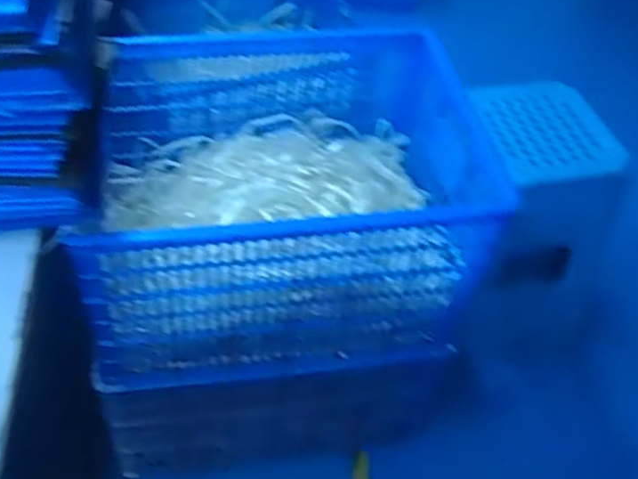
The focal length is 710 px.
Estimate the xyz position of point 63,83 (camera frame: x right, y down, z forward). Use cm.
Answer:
(-27.6, -16.9, 74.6)

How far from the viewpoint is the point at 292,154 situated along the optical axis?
1.338m

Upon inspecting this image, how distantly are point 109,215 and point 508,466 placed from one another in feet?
4.052

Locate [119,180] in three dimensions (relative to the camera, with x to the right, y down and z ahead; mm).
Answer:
(-392, -117, 1368)

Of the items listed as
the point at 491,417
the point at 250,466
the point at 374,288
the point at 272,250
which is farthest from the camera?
the point at 491,417

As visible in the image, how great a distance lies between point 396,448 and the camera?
5.690ft

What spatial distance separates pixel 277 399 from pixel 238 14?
1239 mm

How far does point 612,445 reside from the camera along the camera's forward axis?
1.959m

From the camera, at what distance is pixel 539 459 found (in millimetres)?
1951

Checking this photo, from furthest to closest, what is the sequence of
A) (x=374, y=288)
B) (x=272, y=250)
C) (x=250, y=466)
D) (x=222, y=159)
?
(x=250, y=466) → (x=222, y=159) → (x=374, y=288) → (x=272, y=250)

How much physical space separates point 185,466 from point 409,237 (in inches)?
31.96

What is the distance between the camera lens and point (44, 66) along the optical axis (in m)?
0.731

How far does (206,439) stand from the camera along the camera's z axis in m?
1.577

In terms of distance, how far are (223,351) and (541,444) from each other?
3.543 feet

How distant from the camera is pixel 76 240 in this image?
93.1cm

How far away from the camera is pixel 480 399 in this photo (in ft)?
5.869

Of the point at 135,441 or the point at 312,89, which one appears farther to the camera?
the point at 312,89

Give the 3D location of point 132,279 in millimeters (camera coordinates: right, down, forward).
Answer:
(-271, 57, 1016)

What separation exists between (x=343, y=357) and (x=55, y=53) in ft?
2.539

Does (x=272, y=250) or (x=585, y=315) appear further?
(x=585, y=315)

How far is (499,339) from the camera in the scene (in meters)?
1.741

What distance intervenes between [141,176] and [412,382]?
0.800 m
